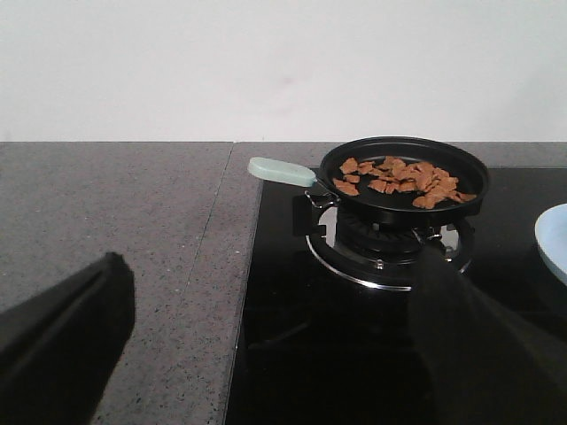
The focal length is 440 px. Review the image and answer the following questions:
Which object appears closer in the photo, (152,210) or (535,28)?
(152,210)

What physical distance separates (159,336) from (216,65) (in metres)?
0.422

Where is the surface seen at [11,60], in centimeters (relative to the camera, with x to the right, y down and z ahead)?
(-40.8, -20.1, 65.9)

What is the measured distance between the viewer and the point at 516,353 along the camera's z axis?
0.074m

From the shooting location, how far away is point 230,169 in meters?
0.639

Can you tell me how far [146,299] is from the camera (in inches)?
16.33

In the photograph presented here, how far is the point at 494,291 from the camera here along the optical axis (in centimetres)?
41.2

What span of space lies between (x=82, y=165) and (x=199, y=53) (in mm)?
241

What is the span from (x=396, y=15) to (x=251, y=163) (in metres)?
0.373

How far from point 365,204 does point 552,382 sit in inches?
12.60

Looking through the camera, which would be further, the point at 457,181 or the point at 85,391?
the point at 457,181

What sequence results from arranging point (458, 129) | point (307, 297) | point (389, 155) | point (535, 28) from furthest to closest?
1. point (458, 129)
2. point (535, 28)
3. point (389, 155)
4. point (307, 297)

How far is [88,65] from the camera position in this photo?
0.661 m

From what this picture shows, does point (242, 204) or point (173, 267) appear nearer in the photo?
point (173, 267)

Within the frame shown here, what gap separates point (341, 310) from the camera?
1.287 ft

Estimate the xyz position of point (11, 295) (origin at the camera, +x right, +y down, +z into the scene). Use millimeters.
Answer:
(-262, 97, 424)

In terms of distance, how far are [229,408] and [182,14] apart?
20.49 inches

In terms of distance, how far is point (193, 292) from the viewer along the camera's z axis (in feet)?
1.383

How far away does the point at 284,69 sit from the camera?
0.659 metres

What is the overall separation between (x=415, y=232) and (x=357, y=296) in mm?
80

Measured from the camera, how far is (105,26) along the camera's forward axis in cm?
63.2

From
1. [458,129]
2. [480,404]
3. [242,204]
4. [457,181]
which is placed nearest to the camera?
[480,404]

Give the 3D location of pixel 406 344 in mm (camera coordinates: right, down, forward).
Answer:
(100, 123, 360)
